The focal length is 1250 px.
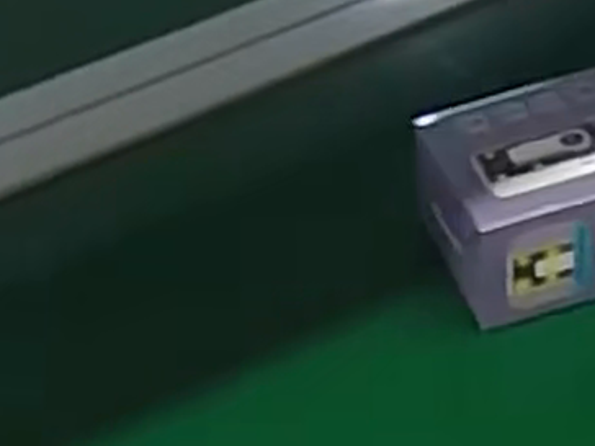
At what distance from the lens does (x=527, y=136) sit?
21.62 inches

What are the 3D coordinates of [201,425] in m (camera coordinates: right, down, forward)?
(-0.040, 0.085, 0.534)

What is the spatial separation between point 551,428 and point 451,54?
3.307ft

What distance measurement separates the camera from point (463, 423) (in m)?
0.552

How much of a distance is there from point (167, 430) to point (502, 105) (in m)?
0.206

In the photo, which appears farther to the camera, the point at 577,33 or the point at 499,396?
the point at 577,33

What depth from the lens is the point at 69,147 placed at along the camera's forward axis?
2.447 ft

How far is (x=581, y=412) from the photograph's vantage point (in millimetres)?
554

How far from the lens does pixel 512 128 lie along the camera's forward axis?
552 millimetres

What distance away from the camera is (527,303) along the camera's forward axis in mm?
547

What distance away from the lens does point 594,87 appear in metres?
0.571

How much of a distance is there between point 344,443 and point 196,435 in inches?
2.49

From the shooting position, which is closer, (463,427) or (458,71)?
(463,427)

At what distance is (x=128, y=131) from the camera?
29.75 inches

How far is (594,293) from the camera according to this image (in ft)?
1.815

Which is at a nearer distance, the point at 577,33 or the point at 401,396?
the point at 401,396

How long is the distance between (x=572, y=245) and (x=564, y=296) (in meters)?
0.026

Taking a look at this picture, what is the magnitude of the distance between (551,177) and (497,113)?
0.143ft

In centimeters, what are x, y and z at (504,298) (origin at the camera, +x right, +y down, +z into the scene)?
(8.9, 3.2, 54.1)

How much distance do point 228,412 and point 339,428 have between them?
0.158 feet

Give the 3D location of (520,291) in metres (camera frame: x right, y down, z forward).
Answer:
(0.096, 0.030, 0.542)
